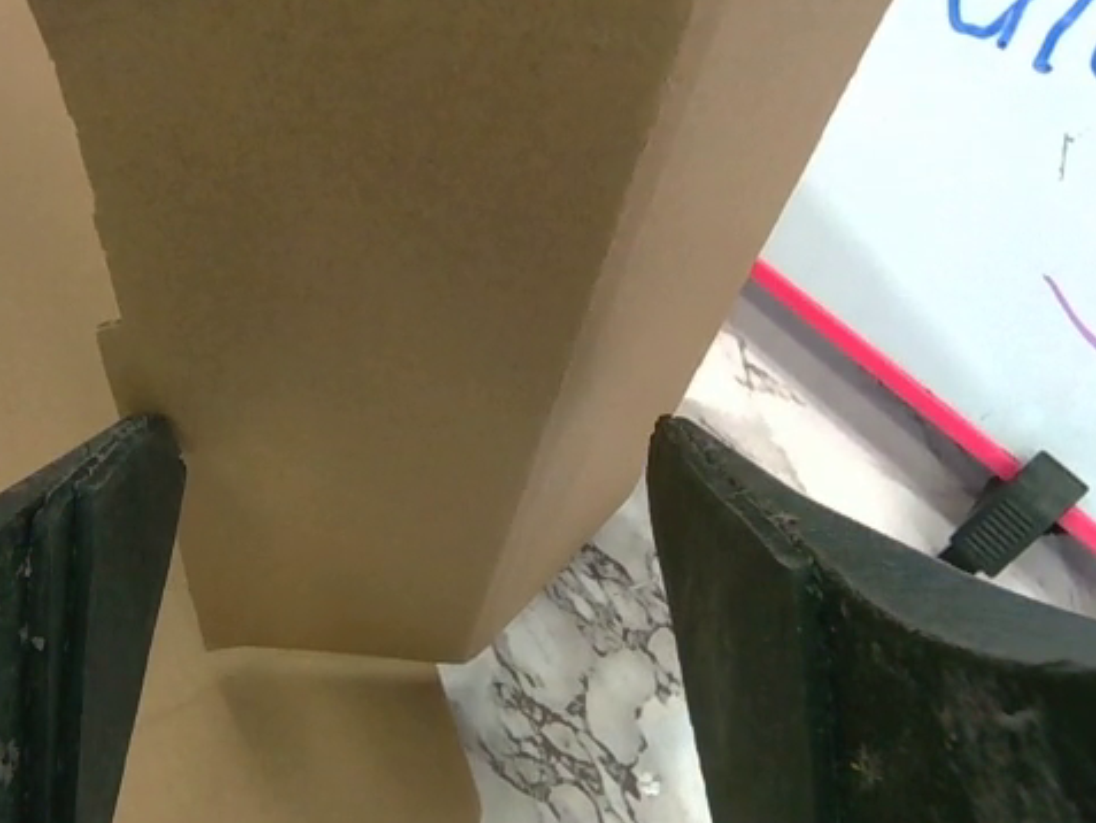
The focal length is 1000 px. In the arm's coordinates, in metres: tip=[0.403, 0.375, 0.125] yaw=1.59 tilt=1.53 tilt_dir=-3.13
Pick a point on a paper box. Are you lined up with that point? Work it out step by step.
Paper box: at (384, 263)
Where the gripper would land, going straight down: (409, 438)
Gap right in the image ~ -0.005 m
Gap up in the image ~ -0.004 m
Image right, in the arm's axes = (cos(yaw), sin(yaw)) = (cos(1.59), sin(1.59)) = (-0.019, 1.000)
Image up, in the arm's axes = (-sin(yaw), cos(yaw)) = (-1.000, -0.019)
Move = gap right * image right + gap up * image up = -0.005 * (-0.019, 1.000) + (-0.004) * (-1.000, -0.019) = (0.004, -0.005) m
New position = tip + move = (0.403, 0.375) + (0.004, -0.005) = (0.407, 0.370) m
Length of the move = sqrt(0.004**2 + (-0.005)**2) = 0.006 m
Lined up (within 0.02 m)? 0.006 < 0.02, so yes
